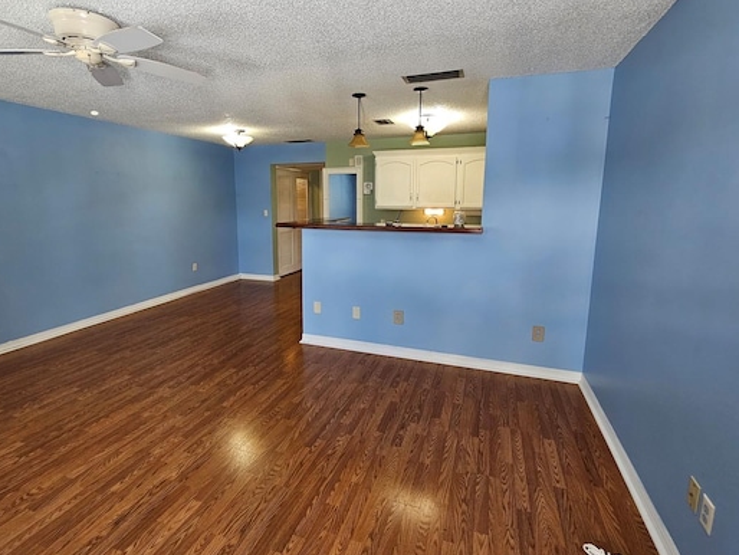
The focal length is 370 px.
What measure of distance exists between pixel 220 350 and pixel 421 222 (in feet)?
11.1

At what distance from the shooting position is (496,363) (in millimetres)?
3329

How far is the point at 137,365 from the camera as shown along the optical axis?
129 inches

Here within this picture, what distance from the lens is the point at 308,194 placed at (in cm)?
777

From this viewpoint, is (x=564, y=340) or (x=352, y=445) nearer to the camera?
(x=352, y=445)

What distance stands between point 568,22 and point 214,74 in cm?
236

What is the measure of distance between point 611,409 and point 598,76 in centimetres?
229

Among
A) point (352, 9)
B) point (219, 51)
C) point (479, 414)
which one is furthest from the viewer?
point (479, 414)

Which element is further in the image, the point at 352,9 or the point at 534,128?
the point at 534,128

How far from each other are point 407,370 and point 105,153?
14.1ft

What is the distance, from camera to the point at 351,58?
2.38 m

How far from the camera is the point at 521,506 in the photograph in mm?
1910

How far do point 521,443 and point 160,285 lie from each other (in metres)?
4.91

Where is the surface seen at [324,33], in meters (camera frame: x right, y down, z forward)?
(-0.26, -1.40, 2.01)

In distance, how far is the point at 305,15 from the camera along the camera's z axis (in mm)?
1795

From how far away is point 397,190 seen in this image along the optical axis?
5.15m

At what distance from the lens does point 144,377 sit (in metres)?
3.07

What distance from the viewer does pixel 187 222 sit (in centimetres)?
553

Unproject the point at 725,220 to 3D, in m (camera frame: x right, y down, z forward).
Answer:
(1.23, -0.21, 1.35)

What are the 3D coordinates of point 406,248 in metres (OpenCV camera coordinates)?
(0.32, -0.28, 3.39)

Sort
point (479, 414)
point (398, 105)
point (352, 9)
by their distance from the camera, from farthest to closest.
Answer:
point (398, 105) > point (479, 414) > point (352, 9)

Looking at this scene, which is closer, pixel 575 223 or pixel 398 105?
pixel 575 223

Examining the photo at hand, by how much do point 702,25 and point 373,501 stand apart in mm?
2533
